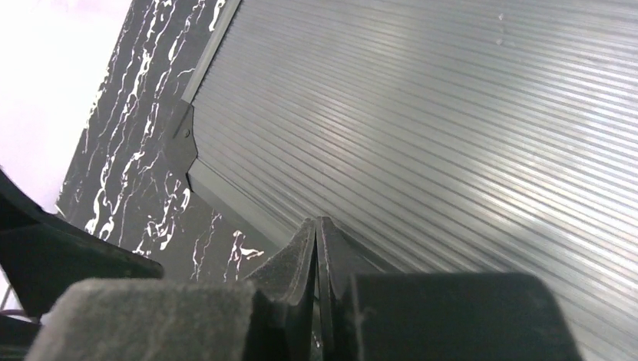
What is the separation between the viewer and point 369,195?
15.0 cm

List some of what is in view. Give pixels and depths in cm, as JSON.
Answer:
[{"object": "ribbed lid", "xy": [456, 111], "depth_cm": 13.5}]

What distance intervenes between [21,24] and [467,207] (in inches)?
23.23

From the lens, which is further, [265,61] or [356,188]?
[265,61]

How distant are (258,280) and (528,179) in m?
0.100

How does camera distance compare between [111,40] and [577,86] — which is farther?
[111,40]

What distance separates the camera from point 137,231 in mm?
363

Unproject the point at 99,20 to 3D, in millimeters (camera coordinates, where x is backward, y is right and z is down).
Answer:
(-490, -324, -236)

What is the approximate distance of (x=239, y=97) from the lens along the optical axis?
212 mm

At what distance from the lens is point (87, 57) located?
1.639 ft

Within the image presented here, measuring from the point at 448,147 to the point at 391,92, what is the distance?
0.038m

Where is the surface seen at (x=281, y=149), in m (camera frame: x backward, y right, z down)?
(-0.185, -0.021, -0.017)

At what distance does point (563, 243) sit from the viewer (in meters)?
0.108

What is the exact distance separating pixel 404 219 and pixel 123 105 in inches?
15.93

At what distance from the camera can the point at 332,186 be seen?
0.532 ft

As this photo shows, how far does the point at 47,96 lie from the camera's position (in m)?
0.484

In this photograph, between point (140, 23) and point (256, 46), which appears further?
point (140, 23)

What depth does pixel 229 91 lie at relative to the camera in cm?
21.9
